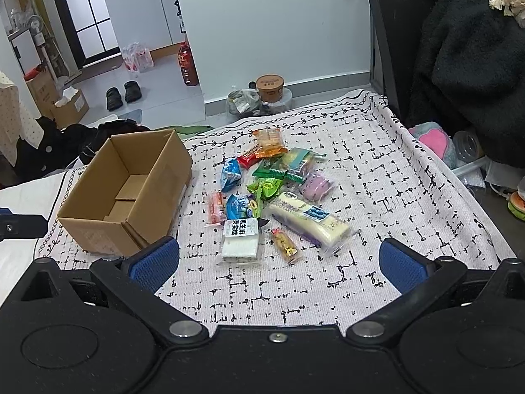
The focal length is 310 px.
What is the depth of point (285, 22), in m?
1.419
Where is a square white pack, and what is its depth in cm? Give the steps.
Location: (241, 240)
Opposite edges: (239, 262), (242, 218)
Size in the image = sqrt((242 - 239)^2 + (262 - 218)^2) = 44 px
Real size ≈ 6.0 cm
Distance from the camera = focal length * real size / size in the image = 310 * 6.0 / 44 = 42.3 cm
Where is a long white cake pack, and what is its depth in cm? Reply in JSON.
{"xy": [311, 219], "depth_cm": 39.9}
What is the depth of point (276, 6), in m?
1.358
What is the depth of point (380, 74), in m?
1.554
